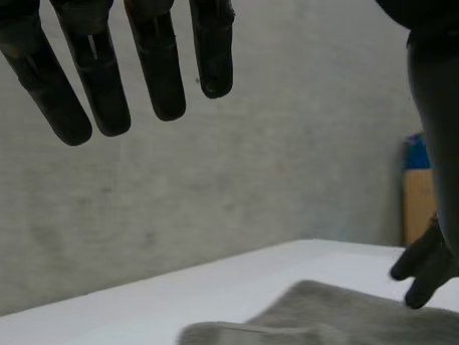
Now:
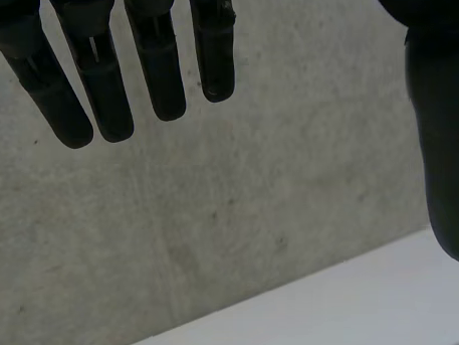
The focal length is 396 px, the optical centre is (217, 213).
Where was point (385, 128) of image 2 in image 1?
[257, 149]
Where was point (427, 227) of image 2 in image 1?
[283, 243]
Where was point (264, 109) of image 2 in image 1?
[150, 108]
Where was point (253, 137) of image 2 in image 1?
[136, 132]
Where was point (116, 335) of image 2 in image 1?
out of view
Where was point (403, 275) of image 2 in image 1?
[253, 275]
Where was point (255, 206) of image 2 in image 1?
[129, 199]
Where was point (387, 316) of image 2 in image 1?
[232, 304]
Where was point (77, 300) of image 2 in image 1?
out of view
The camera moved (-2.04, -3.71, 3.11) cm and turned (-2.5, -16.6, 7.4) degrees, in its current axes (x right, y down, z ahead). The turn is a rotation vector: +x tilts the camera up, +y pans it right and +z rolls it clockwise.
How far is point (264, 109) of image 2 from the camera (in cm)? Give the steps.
Match in image 1: (150, 108)
Lens distortion: small
Corrected for the turn = (150, 108) rotated by (2.5, 16.6, -7.4) degrees = (251, 93)
Disparity in y = 93 - 109 = -16 px
Pixels from centre = 93 - 213 = -120 px
Depth = (focal length · move down - pixels from centre · move ahead) / disparity = (396 · (-3.71) - (-120) · 3.11) / (-16) = (-1469.16 - (-373.2)) / (-16) = -1095.96 / (-16) = 68.5 cm
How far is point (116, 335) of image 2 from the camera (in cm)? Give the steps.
Match in image 1: out of view, so can't triangulate
Estimated depth ≈ 58.3 cm
